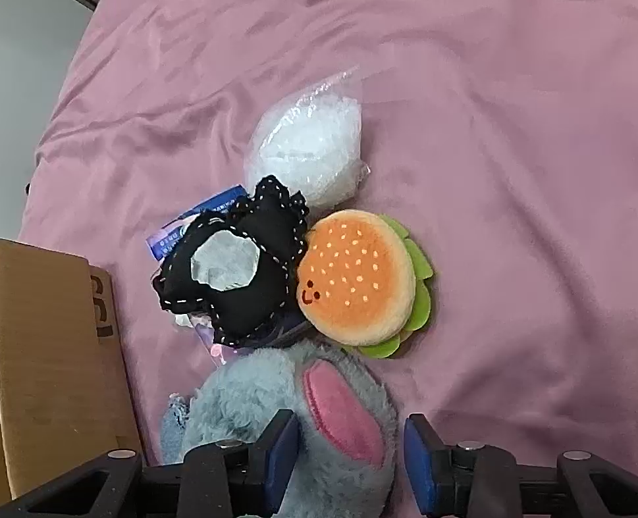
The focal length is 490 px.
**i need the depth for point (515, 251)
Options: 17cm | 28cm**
17cm

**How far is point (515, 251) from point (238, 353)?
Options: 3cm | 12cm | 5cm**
12cm

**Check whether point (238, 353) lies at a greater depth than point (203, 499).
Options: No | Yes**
Yes

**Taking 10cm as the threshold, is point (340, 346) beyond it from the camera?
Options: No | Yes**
Yes

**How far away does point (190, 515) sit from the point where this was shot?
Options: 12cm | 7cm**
7cm

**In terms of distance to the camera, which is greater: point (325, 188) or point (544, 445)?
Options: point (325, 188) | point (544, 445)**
point (325, 188)

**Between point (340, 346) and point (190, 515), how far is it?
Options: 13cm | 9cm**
13cm

